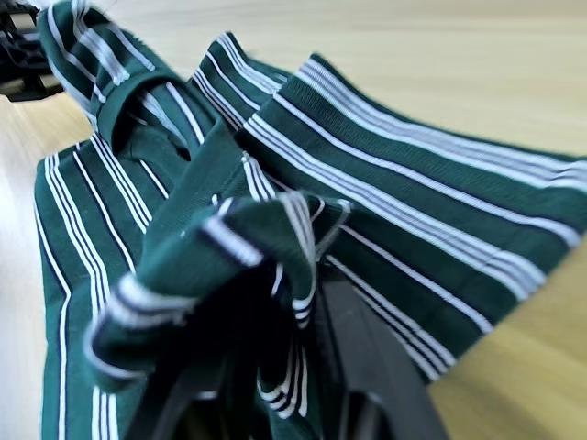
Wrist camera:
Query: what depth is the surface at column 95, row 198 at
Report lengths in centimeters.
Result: Close to 19.1cm.
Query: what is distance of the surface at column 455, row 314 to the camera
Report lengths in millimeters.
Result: Close to 98mm.
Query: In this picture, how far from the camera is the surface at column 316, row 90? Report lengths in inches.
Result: Roughly 6.3in from the viewpoint.
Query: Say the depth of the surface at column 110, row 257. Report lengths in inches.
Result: The depth is 6.3in.
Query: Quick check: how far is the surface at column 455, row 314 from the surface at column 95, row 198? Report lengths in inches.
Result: roughly 8.7in
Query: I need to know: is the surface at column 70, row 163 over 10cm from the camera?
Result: yes
